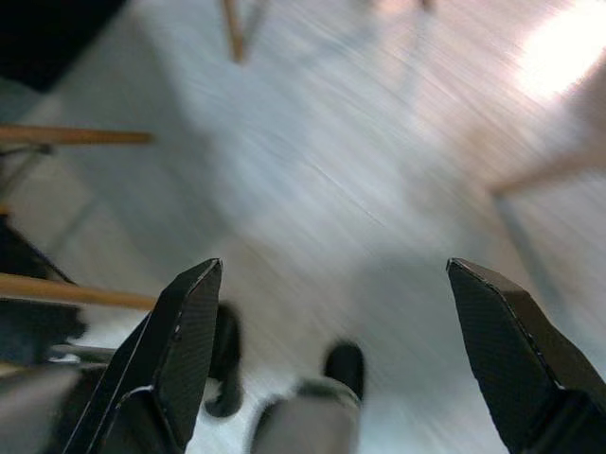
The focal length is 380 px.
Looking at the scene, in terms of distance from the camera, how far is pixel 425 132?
615mm

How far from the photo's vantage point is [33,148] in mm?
876

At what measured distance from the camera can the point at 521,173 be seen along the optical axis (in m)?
0.572

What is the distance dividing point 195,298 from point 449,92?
24.84 inches

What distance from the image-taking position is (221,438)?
2.055ft

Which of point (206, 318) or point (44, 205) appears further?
point (44, 205)

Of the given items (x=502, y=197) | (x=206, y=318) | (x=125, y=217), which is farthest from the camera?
(x=125, y=217)

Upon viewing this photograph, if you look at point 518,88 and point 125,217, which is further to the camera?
point 125,217

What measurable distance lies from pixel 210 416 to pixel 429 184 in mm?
512

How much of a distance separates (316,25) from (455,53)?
0.808ft

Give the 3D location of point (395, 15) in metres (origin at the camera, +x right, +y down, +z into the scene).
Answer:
(0.155, -0.349, 0.644)

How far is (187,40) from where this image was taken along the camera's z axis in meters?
0.802

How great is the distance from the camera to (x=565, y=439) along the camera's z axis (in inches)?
2.68

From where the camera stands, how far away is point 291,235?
2.146 feet

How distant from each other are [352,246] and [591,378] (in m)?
0.556

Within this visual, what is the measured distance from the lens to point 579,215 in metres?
0.548

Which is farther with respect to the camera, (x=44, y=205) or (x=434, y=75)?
(x=44, y=205)

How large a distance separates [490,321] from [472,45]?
657mm

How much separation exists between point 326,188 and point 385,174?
3.93 inches

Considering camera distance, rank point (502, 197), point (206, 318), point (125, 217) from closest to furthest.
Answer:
point (206, 318) < point (502, 197) < point (125, 217)

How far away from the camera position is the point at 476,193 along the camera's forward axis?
23.04 inches

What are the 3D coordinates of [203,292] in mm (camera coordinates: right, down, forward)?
(-25, 17, 94)

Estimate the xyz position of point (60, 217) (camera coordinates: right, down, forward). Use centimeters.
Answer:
(-53.6, -1.2, 84.2)
